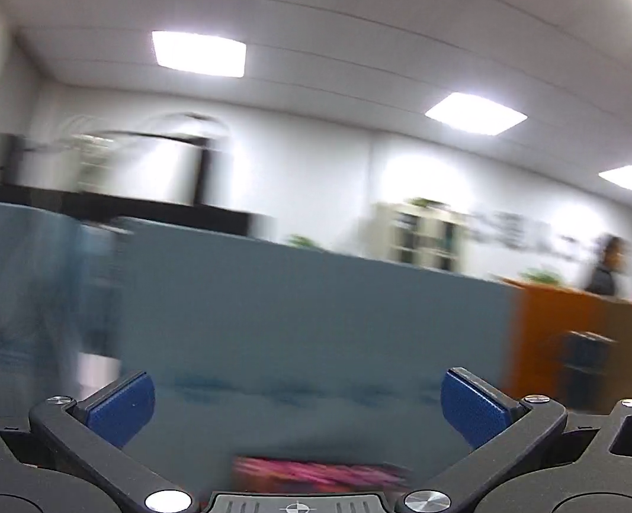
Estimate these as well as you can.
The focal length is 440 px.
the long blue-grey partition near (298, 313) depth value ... 0.41 m
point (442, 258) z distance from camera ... 3.63 m
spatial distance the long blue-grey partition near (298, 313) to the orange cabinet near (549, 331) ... 0.41 m
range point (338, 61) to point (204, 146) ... 2.88 m
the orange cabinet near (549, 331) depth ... 0.59 m
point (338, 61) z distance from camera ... 2.99 m
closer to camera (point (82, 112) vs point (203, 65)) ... point (203, 65)
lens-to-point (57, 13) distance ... 2.38 m
